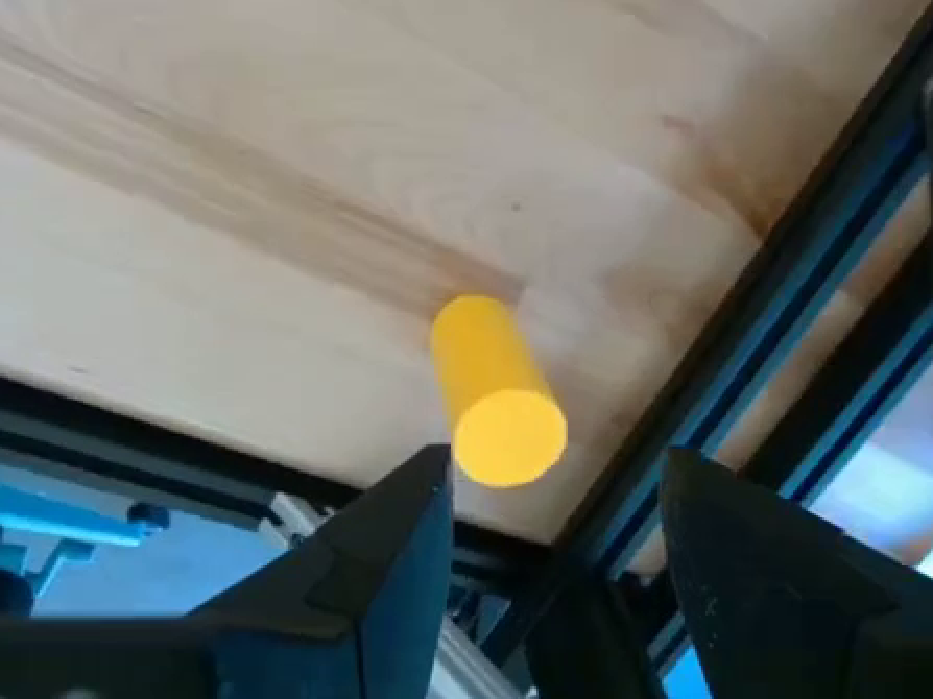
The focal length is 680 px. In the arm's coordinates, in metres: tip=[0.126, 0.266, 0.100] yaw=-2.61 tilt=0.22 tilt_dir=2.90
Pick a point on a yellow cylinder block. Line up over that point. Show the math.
Yellow cylinder block: pixel (495, 391)
Going straight down, the gripper lands at: (472, 233)
Gap right in the picture ≈ -0.002 m
Gap up in the picture ≈ -0.021 m
Picture right, in the arm's axes = (cos(yaw), sin(yaw)) = (cos(-2.61), sin(-2.61)) = (-0.862, -0.507)
Picture up, in the arm's axes = (-sin(yaw), cos(yaw)) = (0.507, -0.862)
Move = gap right * picture right + gap up * picture up = -0.002 * (-0.862, -0.507) + (-0.021) * (0.507, -0.862) = (-0.009, 0.019) m
New position = tip + move = (0.126, 0.266) + (-0.009, 0.019) = (0.117, 0.285) m
Length of the move = sqrt((-0.009)^2 + 0.019^2) = 0.021 m
Lined up before the move (within 0.02 m)? 0.021 >= 0.02, so no
